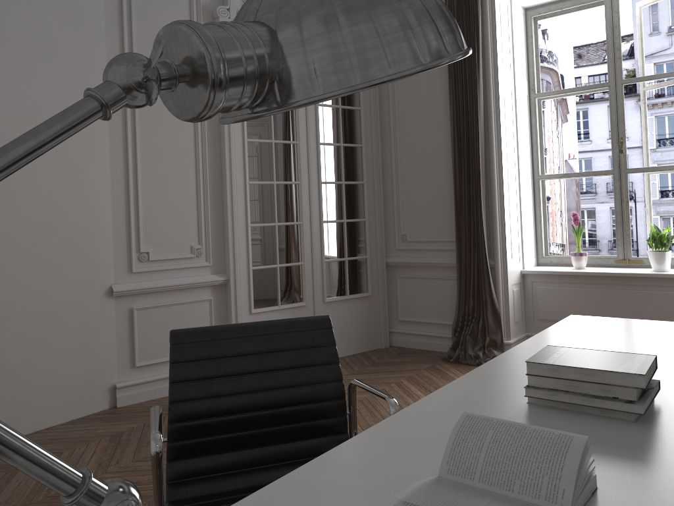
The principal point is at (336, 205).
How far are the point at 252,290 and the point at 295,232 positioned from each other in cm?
60

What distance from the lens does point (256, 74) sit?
1.33 feet

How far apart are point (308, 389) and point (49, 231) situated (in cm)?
262

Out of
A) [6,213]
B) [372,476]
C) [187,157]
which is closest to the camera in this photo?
[372,476]

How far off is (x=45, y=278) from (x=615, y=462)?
3414 millimetres

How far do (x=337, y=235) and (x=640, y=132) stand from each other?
4.57m

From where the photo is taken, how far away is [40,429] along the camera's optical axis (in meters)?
3.52

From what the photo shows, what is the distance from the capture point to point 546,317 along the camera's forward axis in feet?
16.0

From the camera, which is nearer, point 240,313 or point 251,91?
point 251,91

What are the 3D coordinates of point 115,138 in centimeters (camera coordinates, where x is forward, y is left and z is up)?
(399, 152, 46)

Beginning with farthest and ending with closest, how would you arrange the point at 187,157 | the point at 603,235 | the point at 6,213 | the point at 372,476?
the point at 603,235
the point at 187,157
the point at 6,213
the point at 372,476

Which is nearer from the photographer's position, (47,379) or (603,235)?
(47,379)

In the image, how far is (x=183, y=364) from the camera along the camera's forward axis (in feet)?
5.24

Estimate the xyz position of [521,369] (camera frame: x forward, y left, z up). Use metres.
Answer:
(1.70, -0.54, -0.48)

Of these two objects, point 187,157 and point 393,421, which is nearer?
point 393,421

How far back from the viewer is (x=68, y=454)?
123 inches

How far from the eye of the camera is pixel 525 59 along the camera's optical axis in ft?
17.2

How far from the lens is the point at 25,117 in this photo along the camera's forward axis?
11.6 ft

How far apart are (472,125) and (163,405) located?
3.16 metres

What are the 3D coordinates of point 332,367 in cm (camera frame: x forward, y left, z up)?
(170, 1, -47)

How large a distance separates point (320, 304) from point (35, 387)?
2202mm

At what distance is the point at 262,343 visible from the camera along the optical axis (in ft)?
5.48

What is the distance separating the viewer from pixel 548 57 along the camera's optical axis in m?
7.83
